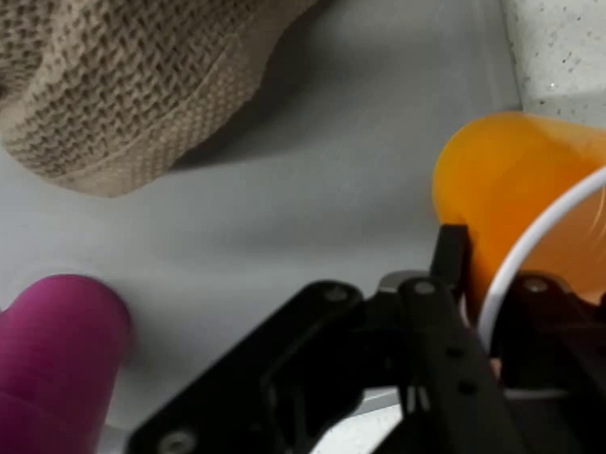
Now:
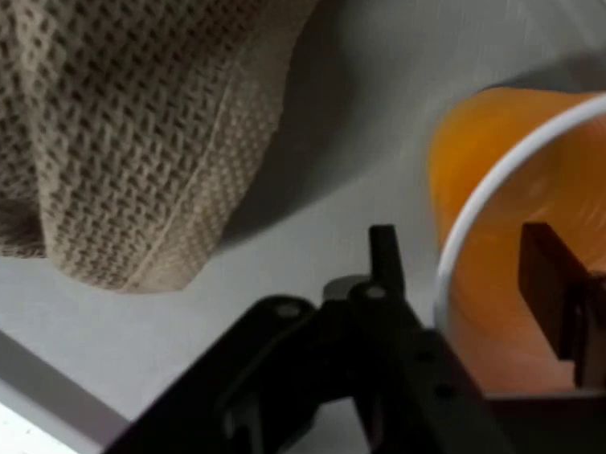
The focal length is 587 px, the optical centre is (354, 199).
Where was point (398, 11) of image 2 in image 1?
[366, 35]
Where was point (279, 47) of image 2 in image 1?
[270, 32]
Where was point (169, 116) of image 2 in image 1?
[171, 59]
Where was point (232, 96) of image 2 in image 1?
[225, 61]
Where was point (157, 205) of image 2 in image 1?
[130, 124]
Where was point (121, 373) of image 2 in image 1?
[0, 252]
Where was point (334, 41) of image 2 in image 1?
[307, 38]
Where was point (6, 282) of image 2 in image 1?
out of view
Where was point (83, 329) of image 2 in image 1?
out of view
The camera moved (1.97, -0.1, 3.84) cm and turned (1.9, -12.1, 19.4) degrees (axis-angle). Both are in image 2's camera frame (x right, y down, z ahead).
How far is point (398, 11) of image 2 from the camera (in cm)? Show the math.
Same point in image 1: (366, 35)
Lens distortion: small
Corrected for the turn = (366, 35) rotated by (-1.9, 12.1, -19.4) degrees = (436, 37)
Parallax in x = 436 - 398 = 38 px
Pixels from centre = 436 - 354 = 82 px
Depth = (focal length × move right - pixels from centre × move ahead) / parallax = (587 × 1.97 - 82 × 3.84) / 38 = (1156.39 - 314.88) / 38 = 841.51 / 38 = 22.1 cm
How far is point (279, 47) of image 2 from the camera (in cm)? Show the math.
Same point in image 1: (270, 32)
Lens distortion: small
Corrected for the turn = (270, 32) rotated by (-1.9, 12.1, -19.4) degrees = (346, 71)
Parallax in x = 346 - 279 = 67 px
Pixels from centre = 346 - 354 = -8 px
Depth = (focal length × move right - pixels from centre × move ahead) / parallax = (587 × 1.97 - (-8) × 3.84) / 67 = (1156.39 - (-30.72)) / 67 = 1187.11 / 67 = 17.7 cm
